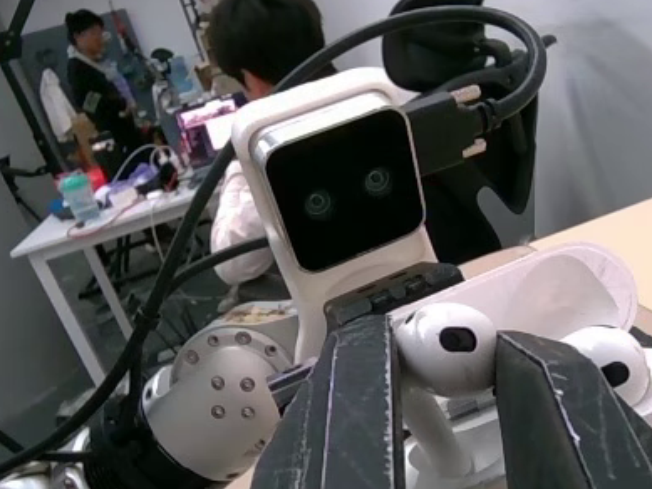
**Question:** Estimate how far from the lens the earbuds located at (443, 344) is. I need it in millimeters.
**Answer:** approx. 94 millimeters

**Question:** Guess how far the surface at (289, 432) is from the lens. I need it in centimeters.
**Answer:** approx. 6.8 centimeters

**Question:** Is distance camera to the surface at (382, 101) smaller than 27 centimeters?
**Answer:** yes

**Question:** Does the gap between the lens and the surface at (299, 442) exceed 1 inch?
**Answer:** yes

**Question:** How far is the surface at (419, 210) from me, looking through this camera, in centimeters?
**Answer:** approx. 19.1 centimeters

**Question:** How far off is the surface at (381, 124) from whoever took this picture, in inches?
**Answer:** approx. 7.1 inches

